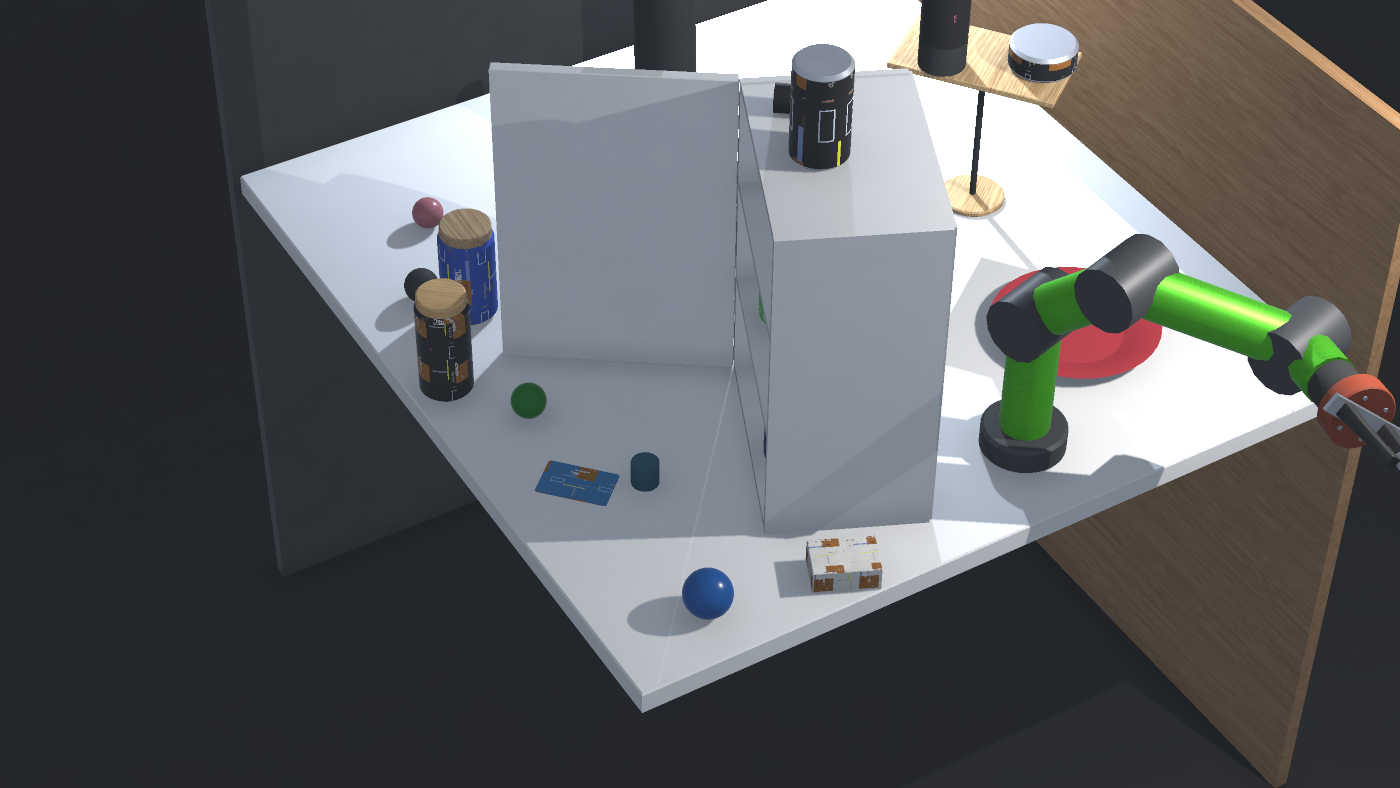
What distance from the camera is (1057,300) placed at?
3.087m

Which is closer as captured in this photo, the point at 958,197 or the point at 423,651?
the point at 958,197

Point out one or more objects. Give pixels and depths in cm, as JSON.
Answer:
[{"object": "can", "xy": [821, 106], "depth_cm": 293.1}, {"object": "box", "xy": [843, 564], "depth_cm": 310.6}]

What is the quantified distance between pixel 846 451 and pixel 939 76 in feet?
1.935

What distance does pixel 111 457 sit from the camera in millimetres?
4339

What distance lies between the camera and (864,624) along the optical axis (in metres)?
4.091

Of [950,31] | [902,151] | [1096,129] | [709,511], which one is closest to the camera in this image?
[902,151]

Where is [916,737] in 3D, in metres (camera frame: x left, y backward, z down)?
(-0.301, -3.931, 0.477)

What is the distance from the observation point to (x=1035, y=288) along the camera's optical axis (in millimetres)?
3138

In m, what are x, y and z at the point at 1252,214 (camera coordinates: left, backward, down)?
(-0.674, -3.453, -0.219)

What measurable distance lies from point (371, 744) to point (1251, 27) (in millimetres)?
1548

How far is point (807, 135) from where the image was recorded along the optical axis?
2.960 metres

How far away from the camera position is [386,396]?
4.043 meters

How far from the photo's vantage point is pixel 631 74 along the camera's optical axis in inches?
122.77

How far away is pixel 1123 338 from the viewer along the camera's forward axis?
3.434 m

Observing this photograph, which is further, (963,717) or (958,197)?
(963,717)

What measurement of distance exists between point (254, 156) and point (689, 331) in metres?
0.679

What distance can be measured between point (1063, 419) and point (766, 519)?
14.98 inches
